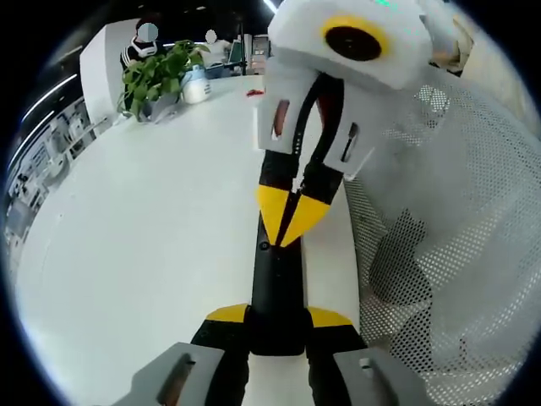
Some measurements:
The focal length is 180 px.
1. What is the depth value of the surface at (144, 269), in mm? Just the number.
133
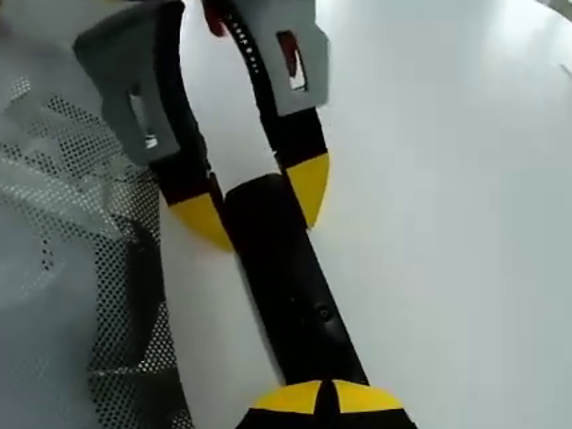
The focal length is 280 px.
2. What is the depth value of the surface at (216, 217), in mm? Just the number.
129
